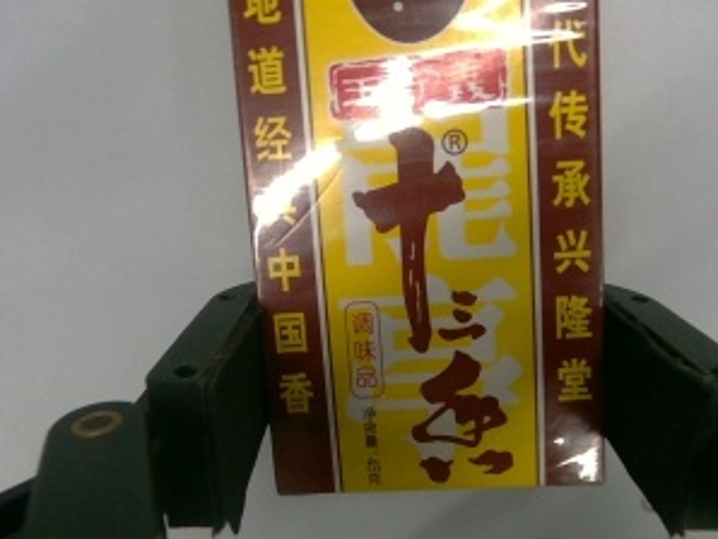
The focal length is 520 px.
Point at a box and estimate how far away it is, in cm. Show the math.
Location: (418, 102)
Edges: (253, 247), (600, 237)
Size in the image = sqrt((600 - 253)^2 + (247 - 237)^2) = 347 px
True size ≈ 5.1 cm
Depth = focal length * true size / size in the image = 520 * 5.1 / 347 = 7.6 cm
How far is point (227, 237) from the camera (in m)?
0.112
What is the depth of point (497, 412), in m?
0.081
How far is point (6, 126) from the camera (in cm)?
11.2
